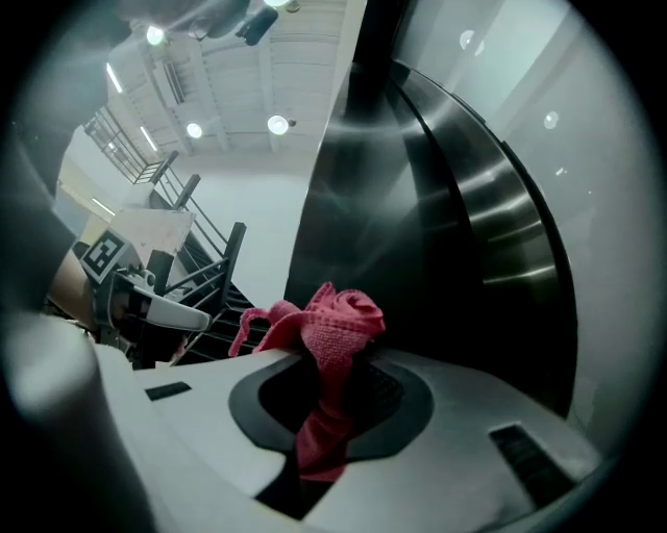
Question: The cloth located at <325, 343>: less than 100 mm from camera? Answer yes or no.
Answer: yes

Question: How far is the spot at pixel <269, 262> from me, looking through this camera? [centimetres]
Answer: The depth is 321.9 cm.

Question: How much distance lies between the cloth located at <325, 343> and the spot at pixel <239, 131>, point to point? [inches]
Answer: The distance is about 234.1 in.

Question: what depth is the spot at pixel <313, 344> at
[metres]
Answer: 0.079 m, roughly.

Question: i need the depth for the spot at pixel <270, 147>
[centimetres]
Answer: 402.3 cm or so.

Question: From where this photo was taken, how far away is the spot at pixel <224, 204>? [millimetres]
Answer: 3283 mm.

